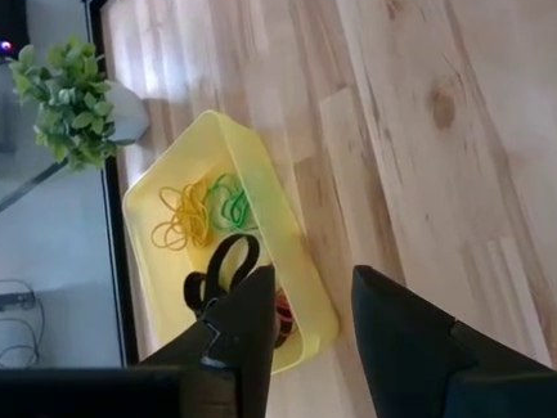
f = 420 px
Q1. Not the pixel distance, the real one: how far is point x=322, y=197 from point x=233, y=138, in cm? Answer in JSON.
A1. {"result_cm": 10.3}

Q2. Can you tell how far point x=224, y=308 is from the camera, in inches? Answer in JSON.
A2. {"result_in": 3.1}

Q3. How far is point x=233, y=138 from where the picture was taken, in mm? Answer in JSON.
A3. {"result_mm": 403}

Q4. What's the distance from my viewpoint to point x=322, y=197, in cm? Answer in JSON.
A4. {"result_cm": 40.3}

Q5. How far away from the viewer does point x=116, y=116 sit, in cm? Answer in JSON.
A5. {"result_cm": 52.7}

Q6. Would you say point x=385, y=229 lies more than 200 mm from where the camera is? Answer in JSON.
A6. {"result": true}

